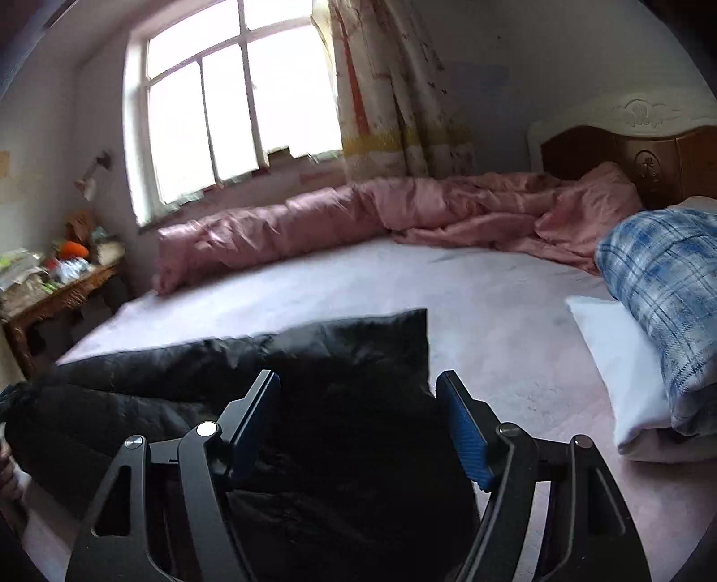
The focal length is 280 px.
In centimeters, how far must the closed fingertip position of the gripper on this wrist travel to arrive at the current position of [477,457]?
7.3

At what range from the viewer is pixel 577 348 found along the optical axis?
0.237 metres

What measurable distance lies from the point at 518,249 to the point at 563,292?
0.225 meters

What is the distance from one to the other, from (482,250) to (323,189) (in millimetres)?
812

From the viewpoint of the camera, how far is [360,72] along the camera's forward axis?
0.837 m

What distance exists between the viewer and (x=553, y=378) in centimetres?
21.3

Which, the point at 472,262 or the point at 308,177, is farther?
the point at 308,177

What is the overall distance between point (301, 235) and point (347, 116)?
57.0cm

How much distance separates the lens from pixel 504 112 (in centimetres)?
100.1

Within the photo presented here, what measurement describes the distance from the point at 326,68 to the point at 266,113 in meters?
0.403

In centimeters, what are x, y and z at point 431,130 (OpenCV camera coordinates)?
(30.5, -70.9, 94.0)

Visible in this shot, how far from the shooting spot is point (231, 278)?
849 mm

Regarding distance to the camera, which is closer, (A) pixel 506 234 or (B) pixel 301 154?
(A) pixel 506 234

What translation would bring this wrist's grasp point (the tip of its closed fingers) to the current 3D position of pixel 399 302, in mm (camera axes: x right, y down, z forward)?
(68, -38, 317)

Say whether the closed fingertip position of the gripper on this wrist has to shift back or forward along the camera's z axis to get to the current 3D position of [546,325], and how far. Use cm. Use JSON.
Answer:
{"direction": "forward", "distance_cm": 16.6}

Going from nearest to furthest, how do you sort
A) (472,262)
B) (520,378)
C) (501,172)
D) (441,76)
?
1. (520,378)
2. (472,262)
3. (441,76)
4. (501,172)

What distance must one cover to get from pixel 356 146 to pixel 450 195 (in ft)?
1.729

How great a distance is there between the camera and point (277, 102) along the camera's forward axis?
1.139 metres

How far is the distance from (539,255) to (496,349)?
36.2cm

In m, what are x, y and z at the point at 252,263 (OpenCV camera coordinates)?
(-0.367, -0.141, 0.917)

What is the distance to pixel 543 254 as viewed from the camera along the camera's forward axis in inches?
19.55

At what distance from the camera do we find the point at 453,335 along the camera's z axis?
0.332 meters

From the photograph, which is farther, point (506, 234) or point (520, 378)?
point (506, 234)

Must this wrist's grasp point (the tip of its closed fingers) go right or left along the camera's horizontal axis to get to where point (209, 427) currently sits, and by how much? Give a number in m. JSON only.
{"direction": "left", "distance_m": 0.044}

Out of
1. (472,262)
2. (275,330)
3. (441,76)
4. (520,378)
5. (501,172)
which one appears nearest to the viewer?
(520,378)

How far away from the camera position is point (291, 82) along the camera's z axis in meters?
1.091

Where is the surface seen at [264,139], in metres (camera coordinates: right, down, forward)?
(-0.494, -0.870, 1.217)
